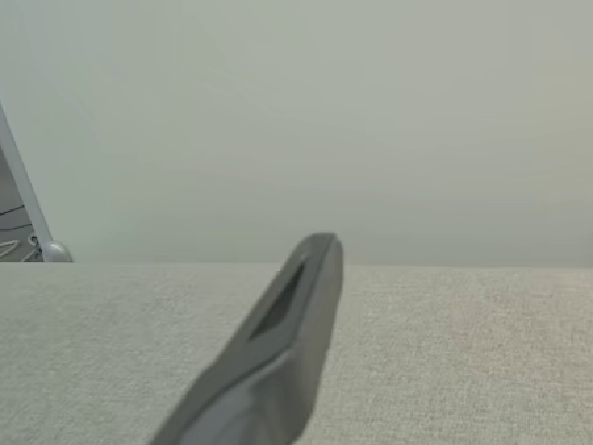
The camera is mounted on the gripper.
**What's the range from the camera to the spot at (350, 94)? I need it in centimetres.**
69.8 cm

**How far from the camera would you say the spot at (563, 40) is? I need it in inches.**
22.3 in

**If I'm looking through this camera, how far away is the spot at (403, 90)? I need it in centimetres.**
66.8 cm

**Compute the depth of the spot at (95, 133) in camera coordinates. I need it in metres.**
0.895 m

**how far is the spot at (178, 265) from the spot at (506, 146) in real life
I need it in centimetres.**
33.7 cm

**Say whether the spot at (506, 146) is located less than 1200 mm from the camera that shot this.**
yes

